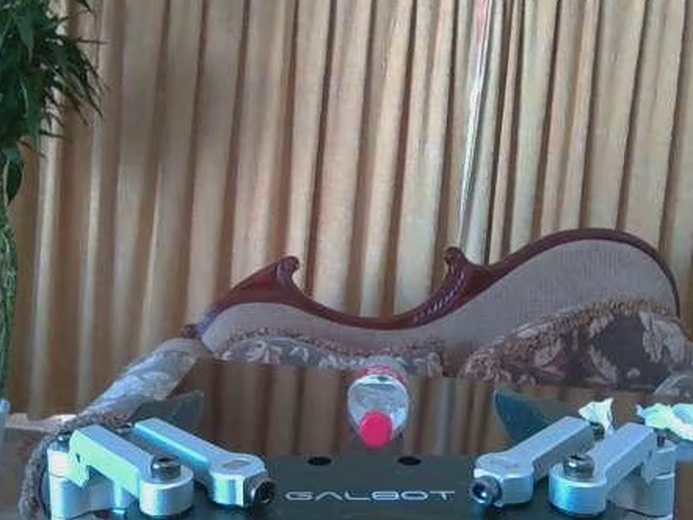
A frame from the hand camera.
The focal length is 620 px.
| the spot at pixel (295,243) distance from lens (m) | 2.63 |
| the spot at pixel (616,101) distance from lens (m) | 2.71 |
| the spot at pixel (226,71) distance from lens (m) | 2.56 |
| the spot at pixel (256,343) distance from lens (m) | 1.83 |
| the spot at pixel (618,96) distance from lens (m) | 2.71 |
